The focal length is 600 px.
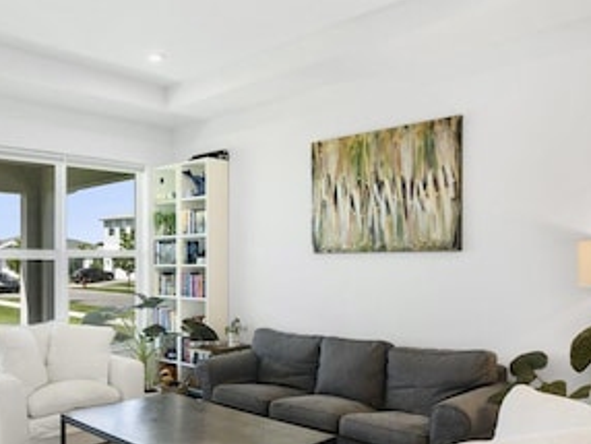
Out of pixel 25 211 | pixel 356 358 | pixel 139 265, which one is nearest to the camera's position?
pixel 356 358

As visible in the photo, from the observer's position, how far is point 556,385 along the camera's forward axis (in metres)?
3.56

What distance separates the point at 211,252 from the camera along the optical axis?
565 centimetres

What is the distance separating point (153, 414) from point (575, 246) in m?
2.79

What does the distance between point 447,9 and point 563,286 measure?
184 cm

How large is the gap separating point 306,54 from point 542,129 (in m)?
1.65

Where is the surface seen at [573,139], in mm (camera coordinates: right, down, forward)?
(1647, -476, 4102)

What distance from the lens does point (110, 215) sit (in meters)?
6.00

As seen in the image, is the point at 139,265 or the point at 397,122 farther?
the point at 139,265

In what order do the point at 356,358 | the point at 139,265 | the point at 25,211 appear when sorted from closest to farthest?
the point at 356,358
the point at 25,211
the point at 139,265

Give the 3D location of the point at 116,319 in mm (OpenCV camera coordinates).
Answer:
(-1823, 987, 5771)

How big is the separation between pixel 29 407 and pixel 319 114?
3.29m

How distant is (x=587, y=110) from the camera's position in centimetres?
406

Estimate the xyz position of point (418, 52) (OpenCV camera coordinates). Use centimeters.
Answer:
(77, -111, 434)

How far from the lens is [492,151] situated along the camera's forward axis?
4.39 meters

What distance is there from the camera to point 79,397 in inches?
159

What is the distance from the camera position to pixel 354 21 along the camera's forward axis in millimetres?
4315

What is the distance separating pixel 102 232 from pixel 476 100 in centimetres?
358

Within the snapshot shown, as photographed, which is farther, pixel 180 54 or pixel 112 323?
pixel 112 323

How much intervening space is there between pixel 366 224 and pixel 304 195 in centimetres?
70

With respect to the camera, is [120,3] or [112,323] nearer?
[120,3]

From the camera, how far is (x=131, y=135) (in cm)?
601

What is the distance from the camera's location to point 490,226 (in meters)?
4.36
